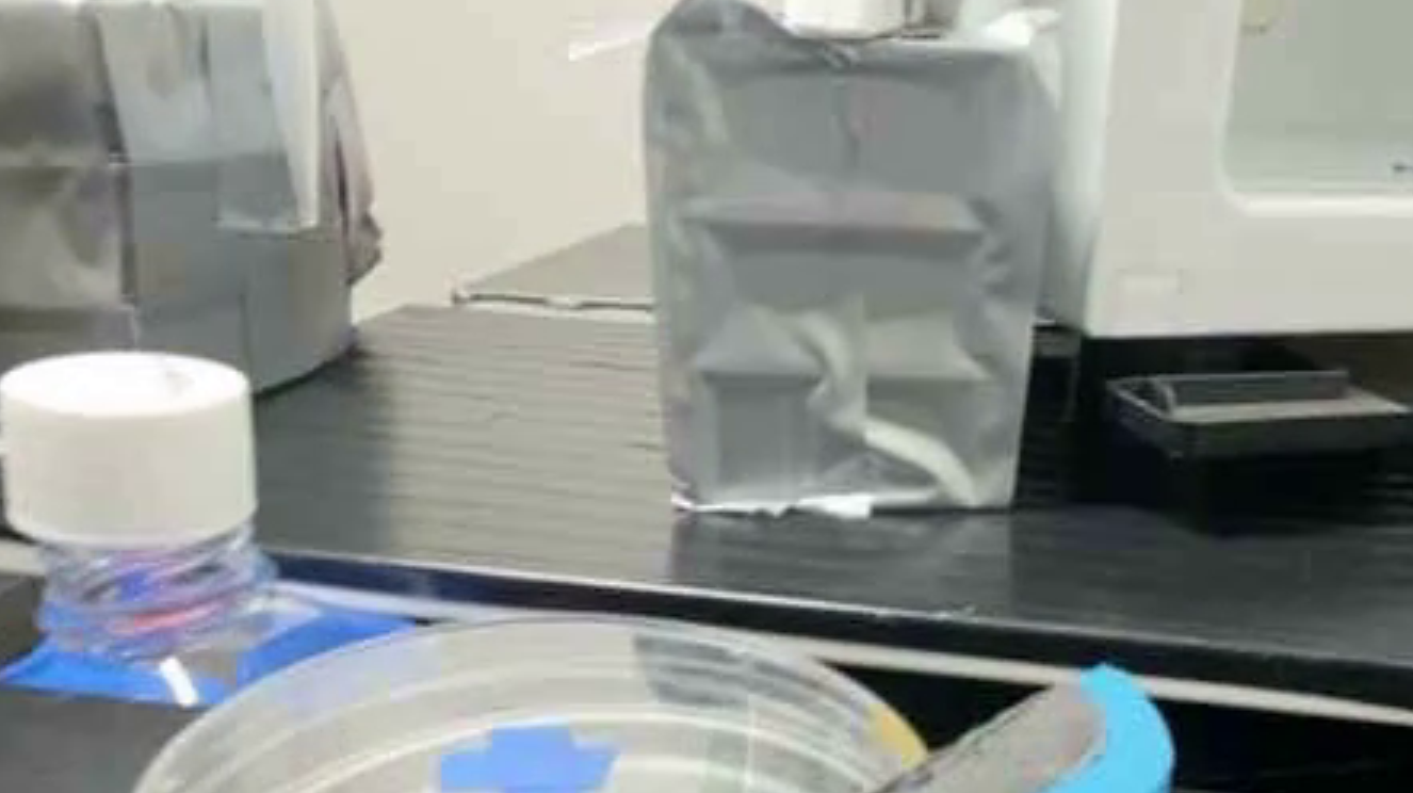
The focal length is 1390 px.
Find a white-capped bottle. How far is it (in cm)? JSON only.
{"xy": [129, 465], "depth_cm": 24.5}
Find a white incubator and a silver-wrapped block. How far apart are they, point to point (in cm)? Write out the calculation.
White incubator: pixel (1162, 71), depth ≈ 33.4 cm
Silver-wrapped block: pixel (842, 314), depth ≈ 33.3 cm
Difference across the image ≈ 9.6 cm
Depth difference = 33.4 - 33.3 = 0.1 cm
Straight-line distance = √(difference across the image² + depth difference²) = √(9.6² + 0.1²) = 9.6 cm
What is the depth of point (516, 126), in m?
1.005
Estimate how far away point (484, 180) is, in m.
1.024
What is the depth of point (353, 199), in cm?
49.1
